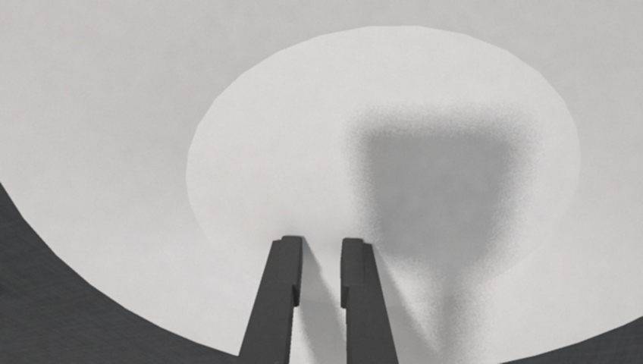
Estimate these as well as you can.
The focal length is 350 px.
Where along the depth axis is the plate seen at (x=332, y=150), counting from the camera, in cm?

8.4 cm.

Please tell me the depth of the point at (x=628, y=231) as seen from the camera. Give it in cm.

9.0 cm.

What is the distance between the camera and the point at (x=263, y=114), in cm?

7.8 cm.

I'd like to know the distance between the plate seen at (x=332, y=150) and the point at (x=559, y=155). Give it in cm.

5.3 cm.

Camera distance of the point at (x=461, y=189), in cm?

9.1 cm.

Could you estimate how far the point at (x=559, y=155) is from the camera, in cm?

8.2 cm.

